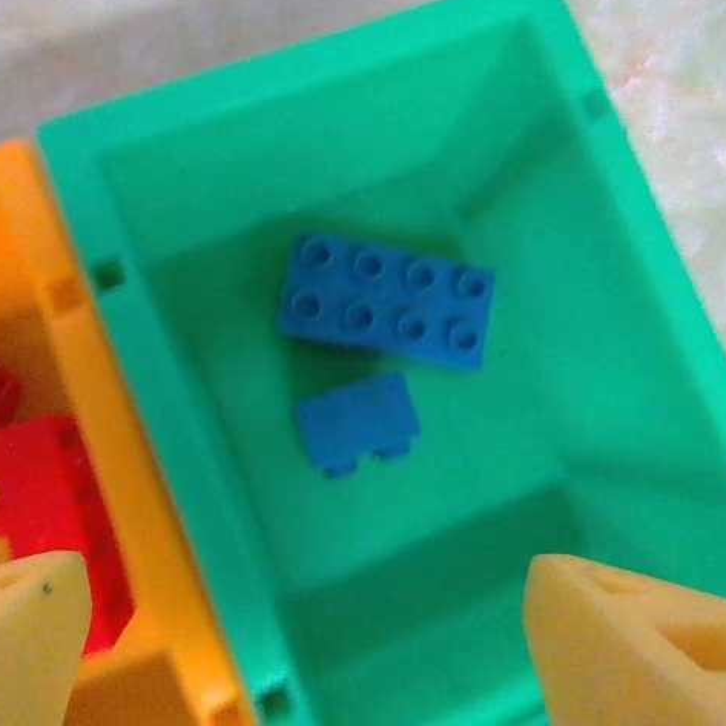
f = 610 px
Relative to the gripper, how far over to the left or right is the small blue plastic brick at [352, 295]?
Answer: Right: 13mm
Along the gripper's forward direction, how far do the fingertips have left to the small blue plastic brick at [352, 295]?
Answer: Roughly 98mm
